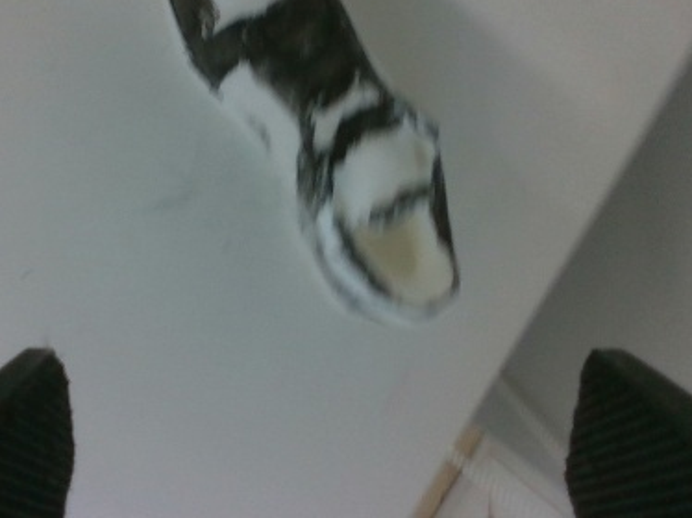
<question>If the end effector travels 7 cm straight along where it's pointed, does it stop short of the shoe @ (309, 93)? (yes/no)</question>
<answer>Yes.</answer>
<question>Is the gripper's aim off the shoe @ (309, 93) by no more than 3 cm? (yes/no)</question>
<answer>Yes.</answer>
